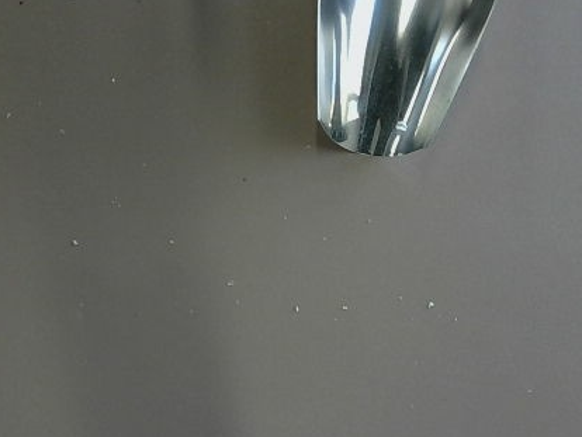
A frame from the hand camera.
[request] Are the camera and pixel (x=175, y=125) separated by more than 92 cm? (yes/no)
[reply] No.
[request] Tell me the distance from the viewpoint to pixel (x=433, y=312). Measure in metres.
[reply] 0.393 m.
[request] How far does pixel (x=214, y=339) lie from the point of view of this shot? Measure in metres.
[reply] 0.393 m.
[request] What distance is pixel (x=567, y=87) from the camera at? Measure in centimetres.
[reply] 38.6 cm.
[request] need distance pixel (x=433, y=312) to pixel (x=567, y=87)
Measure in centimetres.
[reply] 15.8 cm.
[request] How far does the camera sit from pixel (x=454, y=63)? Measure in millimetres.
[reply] 360 mm.
